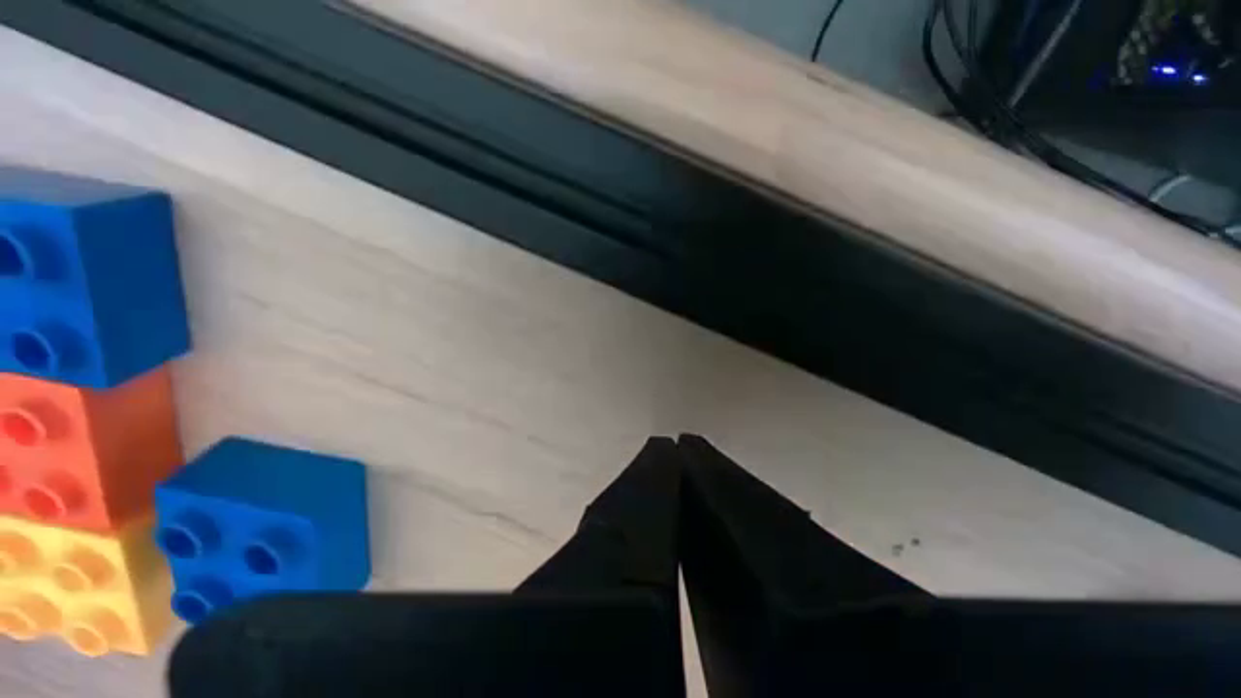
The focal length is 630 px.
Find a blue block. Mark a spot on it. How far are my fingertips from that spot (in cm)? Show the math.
Where the fingertips would meet: at (683, 459), depth ≈ 10.9 cm
Blue block: at (262, 524), depth ≈ 11.8 cm
Forward = object depth - fingertip depth = 11.8 - 10.9 = 0.9 cm
Right of the fingertips ≈ -7.9 cm
Down from the fingertips ≈ 1.4 cm
Distance = sqrt(forward^2 + right^2 + down^2) = sqrt(0.9^2 + (-7.9)^2 + 1.4^2) = 8.1 cm
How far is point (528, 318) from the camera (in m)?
0.109
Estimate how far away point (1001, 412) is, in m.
0.100
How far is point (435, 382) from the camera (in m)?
0.117
